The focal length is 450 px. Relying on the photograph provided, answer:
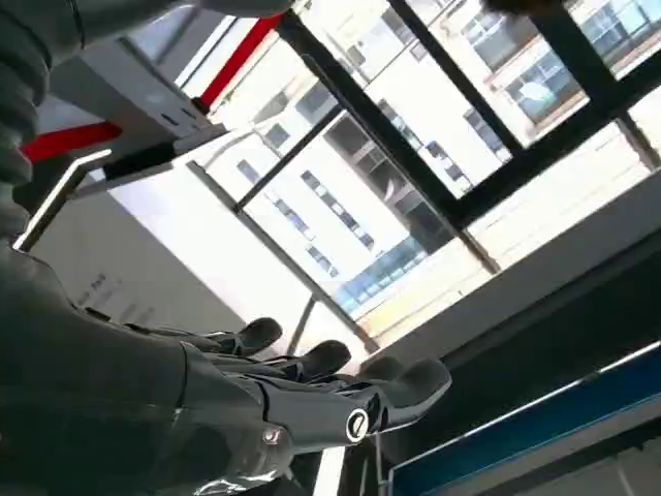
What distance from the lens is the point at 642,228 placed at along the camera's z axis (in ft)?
7.89

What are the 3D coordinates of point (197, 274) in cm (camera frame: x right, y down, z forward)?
(-75.2, 14.9, 252.7)

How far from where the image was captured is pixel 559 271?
2538mm

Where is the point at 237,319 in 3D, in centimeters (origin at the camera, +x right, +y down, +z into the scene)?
(-53.3, 40.9, 254.4)

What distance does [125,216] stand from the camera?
2511 mm

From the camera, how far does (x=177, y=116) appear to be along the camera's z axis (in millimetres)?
1041

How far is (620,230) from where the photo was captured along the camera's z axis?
2.43 meters

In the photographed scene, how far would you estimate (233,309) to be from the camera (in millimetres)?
2542

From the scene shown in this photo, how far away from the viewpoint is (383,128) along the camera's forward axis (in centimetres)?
278.3

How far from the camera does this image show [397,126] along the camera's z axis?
2800mm

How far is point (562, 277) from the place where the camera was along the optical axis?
2544mm
